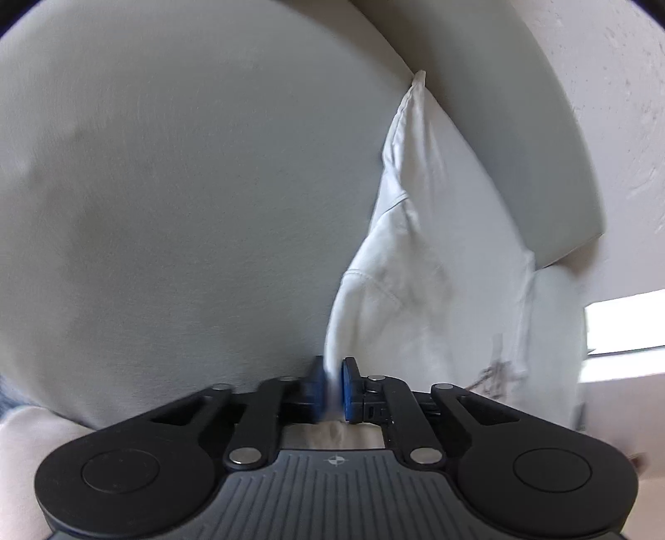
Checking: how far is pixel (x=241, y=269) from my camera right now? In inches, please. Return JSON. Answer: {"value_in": 5.5}
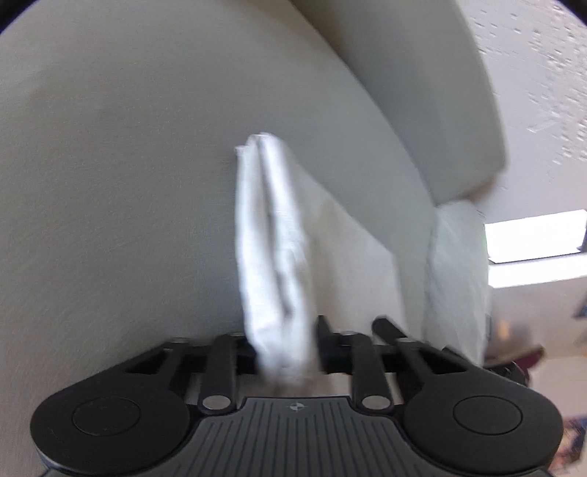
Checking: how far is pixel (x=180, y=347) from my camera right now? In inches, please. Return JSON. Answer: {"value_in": 3.5}
